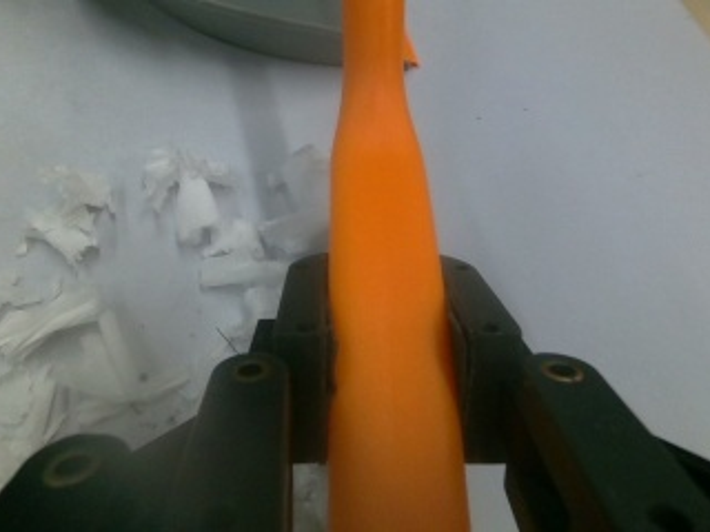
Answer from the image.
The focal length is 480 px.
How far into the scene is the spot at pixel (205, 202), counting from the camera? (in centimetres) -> 17.9 centimetres
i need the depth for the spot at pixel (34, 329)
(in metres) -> 0.147 metres
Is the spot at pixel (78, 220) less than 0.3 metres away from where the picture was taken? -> yep
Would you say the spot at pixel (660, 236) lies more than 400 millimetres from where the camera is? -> nope
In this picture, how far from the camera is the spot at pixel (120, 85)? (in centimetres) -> 20.1 centimetres
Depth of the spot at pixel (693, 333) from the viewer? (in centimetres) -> 18.3 centimetres
